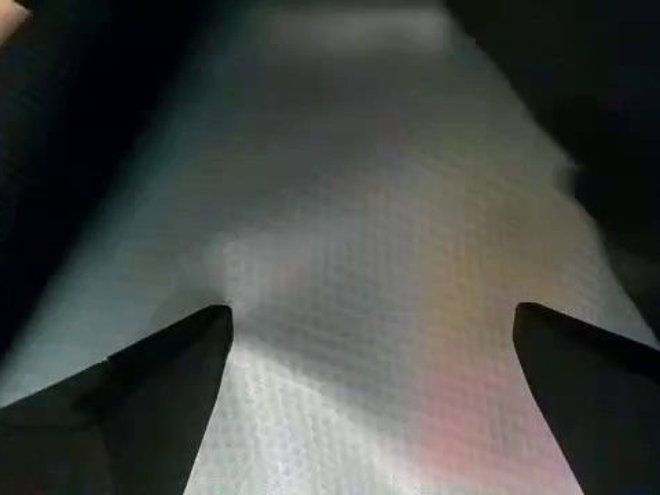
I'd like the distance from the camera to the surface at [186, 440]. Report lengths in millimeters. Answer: It's roughly 84 millimeters from the lens.
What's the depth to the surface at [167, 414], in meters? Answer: Depth: 0.076 meters.
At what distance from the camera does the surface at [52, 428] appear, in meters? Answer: I'd say 0.051 meters.
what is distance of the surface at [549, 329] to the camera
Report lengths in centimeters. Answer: It's 9.0 centimeters away.
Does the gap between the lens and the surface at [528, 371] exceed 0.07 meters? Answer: Yes.
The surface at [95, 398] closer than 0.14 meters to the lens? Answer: Yes.
